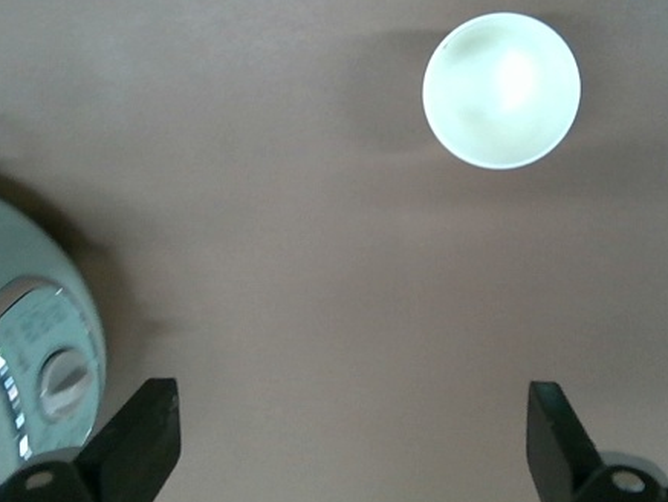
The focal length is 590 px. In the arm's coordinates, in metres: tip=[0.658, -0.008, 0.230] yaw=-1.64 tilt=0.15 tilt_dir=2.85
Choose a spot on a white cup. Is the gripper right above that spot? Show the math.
White cup: pixel (502, 89)
Going straight down, the gripper lands at: (385, 199)
Offset right in the picture ≈ 0.073 m
Offset up in the picture ≈ 0.071 m
Picture right, in the arm's axes = (cos(yaw), sin(yaw)) = (cos(-1.64), sin(-1.64)) = (-0.069, -0.998)
Picture up, in the arm's axes = (-sin(yaw), cos(yaw)) = (0.998, -0.069)
Move = offset right * picture right + offset up * picture up = 0.073 * (-0.069, -0.998) + 0.071 * (0.998, -0.069) = (0.066, -0.078) m
Goal = tip + move = (0.658, -0.008) + (0.066, -0.078) = (0.724, -0.086) m
Length of the move = sqrt(0.066^2 + (-0.078)^2) = 0.102 m
Lined up (within 0.02 m)? 0.102 >= 0.02, so no
